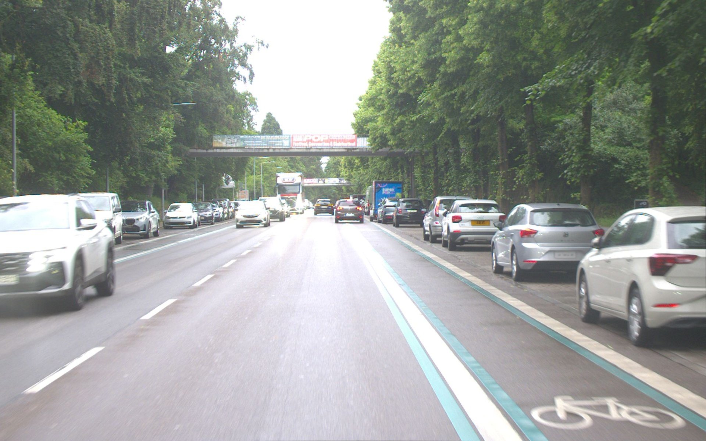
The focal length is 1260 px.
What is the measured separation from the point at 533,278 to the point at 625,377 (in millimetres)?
12479

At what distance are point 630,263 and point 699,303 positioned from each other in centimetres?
141

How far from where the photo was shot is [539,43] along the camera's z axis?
36.9 meters

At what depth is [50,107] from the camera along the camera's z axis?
53670mm

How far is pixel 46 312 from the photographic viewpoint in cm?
1694

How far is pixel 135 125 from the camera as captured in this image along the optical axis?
6096cm

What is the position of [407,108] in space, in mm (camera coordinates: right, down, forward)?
(3000, -5616, 66587)

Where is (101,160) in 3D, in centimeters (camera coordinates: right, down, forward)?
(-1088, -241, 5507)

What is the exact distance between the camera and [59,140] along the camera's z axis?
171 ft

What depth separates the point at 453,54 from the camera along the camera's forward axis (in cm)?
4335

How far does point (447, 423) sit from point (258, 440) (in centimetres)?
134

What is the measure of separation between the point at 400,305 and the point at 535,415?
8865 millimetres

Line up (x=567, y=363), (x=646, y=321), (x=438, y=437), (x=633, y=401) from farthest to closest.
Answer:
(x=646, y=321), (x=567, y=363), (x=633, y=401), (x=438, y=437)

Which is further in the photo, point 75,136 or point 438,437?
point 75,136

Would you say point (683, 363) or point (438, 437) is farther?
point (683, 363)

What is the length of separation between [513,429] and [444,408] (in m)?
0.85

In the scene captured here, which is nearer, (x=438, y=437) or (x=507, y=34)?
(x=438, y=437)

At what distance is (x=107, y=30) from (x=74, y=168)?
60.7 feet

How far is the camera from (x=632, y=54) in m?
27.2

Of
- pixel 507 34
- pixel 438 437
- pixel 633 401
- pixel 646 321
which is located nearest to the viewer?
pixel 438 437

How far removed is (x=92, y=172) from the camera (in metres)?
54.7

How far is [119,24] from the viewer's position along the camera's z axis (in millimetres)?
40526

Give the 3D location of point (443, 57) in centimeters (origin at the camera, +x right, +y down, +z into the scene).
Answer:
(320, -542, 4346)
